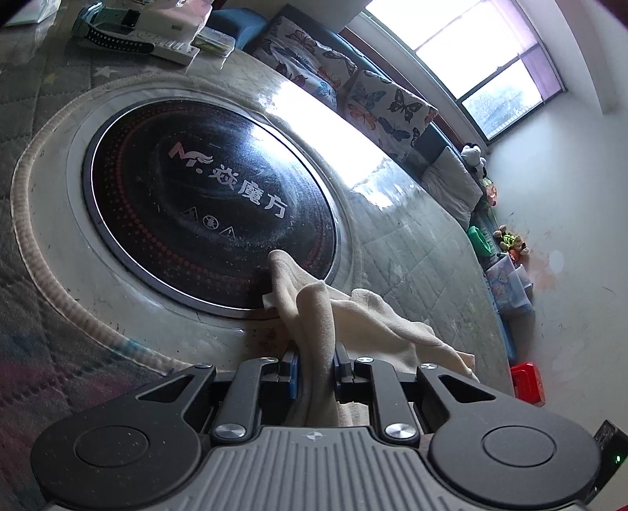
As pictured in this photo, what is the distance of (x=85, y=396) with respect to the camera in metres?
0.090

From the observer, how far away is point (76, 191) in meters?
0.127

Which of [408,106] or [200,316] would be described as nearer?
[200,316]

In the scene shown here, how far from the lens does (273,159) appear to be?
10.87 inches

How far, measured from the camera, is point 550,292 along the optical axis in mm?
1696

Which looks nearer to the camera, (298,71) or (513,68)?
(298,71)

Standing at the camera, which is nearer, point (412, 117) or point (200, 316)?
point (200, 316)

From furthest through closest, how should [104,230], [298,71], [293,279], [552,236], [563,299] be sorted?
[552,236]
[563,299]
[298,71]
[293,279]
[104,230]

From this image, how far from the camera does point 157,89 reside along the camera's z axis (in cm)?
20.8

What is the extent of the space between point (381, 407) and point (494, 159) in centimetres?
341.7

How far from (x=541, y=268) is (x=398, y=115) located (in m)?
1.615

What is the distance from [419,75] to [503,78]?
1.022 meters

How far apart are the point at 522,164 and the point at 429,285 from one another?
291.9 centimetres

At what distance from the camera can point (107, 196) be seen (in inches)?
5.60

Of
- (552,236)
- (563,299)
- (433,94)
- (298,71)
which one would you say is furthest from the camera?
(433,94)

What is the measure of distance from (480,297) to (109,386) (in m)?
0.617

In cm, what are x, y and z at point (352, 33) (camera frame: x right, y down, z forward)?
(27.5, -183.0, 161.7)

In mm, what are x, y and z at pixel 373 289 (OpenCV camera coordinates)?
(54, 12, 274)

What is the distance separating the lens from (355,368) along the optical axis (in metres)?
0.108

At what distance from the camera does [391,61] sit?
200.0 centimetres

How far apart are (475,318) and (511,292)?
1736 mm

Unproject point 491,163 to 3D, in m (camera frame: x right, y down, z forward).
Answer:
(1.920, -1.230, 2.594)

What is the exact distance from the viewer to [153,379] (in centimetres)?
11.8
